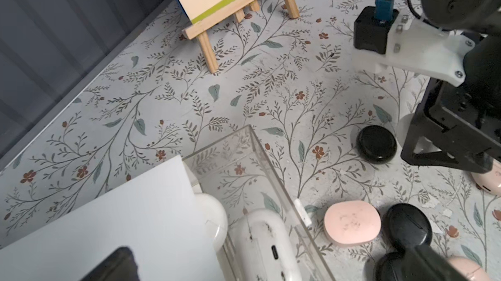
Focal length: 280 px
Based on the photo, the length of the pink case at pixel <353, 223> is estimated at 2.3 inches.
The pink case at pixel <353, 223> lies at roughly 11.3 inches from the camera.
